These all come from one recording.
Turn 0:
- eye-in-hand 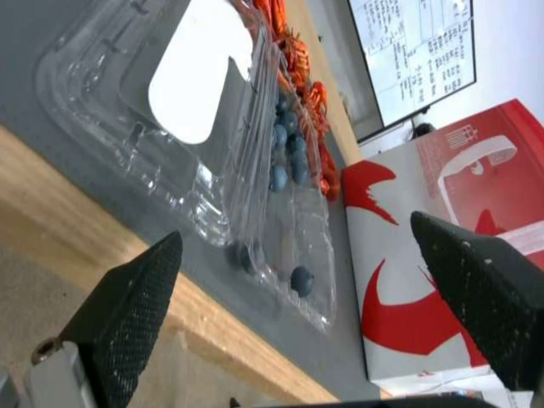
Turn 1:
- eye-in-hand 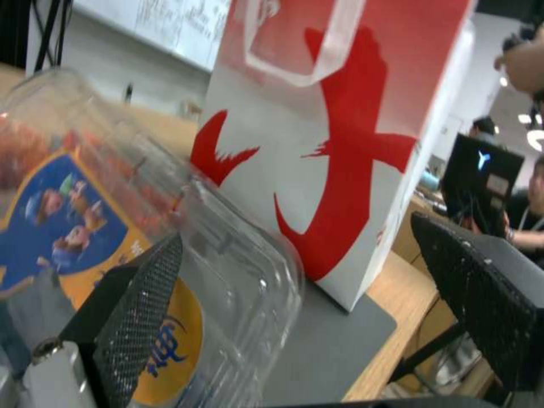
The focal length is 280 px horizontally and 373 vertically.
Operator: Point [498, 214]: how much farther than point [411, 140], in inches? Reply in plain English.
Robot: 42.4 inches farther.
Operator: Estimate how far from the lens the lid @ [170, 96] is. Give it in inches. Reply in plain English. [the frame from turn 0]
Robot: The camera is 5.4 inches from the lid @ [170, 96].
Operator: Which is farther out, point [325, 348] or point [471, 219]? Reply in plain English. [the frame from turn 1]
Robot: The more distant is point [471, 219].
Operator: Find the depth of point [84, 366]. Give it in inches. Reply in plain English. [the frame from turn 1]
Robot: It's 2.6 inches away.
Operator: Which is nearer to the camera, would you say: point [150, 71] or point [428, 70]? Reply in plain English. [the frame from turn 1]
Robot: Point [428, 70].
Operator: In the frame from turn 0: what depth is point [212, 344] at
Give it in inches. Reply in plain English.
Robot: It's about 6.2 inches away.
